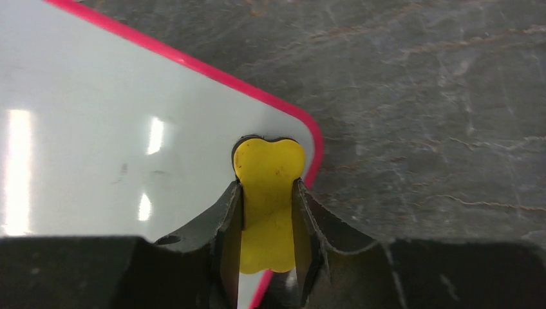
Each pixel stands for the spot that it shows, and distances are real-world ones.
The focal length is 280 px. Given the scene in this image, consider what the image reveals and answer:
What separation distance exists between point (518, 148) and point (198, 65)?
0.170 m

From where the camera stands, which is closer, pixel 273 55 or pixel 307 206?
pixel 307 206

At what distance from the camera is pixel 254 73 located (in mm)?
217

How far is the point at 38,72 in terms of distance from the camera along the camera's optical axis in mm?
127

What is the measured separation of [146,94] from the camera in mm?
138

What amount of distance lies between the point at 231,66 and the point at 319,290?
0.199 meters

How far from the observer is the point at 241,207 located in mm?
120

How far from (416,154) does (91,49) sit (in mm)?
179

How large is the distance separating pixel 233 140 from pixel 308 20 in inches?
4.49

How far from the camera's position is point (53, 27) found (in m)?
0.123

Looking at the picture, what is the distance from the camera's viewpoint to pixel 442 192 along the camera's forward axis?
15.4 centimetres

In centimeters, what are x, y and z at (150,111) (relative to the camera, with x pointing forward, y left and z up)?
(14.0, 6.1, 2.2)

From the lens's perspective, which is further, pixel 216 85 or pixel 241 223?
pixel 216 85

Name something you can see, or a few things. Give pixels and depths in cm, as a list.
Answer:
- yellow eraser (269, 159): 13.7 cm

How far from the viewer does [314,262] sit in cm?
6.7

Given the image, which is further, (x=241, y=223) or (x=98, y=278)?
(x=241, y=223)

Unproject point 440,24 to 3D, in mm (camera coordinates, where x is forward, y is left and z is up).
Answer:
(165, -101, 78)

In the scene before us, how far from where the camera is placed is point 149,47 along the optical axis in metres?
0.133
